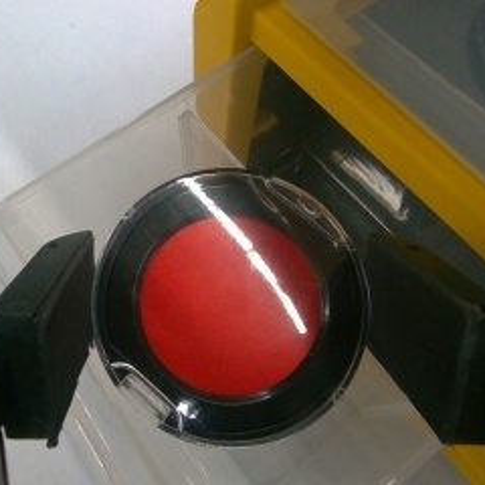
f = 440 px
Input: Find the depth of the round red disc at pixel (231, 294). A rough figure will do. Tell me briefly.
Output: Maybe 0.08 m.
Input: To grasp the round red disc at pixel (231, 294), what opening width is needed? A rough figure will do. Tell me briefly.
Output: I'd put it at 0.03 m.
